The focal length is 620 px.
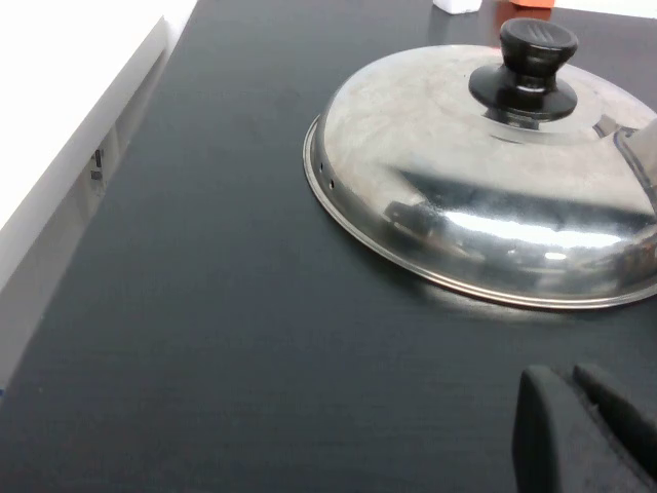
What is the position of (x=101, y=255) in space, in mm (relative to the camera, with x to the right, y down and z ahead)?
(-99, 0, 275)

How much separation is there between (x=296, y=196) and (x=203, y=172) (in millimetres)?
53

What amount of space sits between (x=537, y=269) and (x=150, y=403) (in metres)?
0.17

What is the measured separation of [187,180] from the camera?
32.5 cm

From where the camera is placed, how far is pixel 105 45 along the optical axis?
1.803 ft

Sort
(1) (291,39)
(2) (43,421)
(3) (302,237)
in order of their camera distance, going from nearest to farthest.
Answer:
(2) (43,421) → (3) (302,237) → (1) (291,39)

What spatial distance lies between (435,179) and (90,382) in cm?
17.4

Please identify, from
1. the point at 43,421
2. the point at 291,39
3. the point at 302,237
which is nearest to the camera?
the point at 43,421

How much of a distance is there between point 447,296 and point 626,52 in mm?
369

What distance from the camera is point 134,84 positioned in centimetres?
54.7

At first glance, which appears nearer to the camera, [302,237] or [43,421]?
[43,421]

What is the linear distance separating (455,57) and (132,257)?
227mm

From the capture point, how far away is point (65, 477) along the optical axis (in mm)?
196

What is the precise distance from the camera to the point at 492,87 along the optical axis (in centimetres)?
33.2

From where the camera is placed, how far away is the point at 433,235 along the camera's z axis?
0.941ft

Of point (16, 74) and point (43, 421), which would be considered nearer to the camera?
point (43, 421)

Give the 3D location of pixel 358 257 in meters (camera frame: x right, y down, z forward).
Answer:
(0.016, 0.001, 0.290)

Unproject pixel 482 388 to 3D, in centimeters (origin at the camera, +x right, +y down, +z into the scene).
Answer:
(6.0, 5.1, 23.7)

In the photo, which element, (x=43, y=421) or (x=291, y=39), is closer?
(x=43, y=421)

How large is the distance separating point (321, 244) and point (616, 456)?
0.722ft

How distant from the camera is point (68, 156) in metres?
0.43

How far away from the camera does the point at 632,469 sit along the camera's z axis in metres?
0.08

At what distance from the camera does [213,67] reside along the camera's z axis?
43.3cm
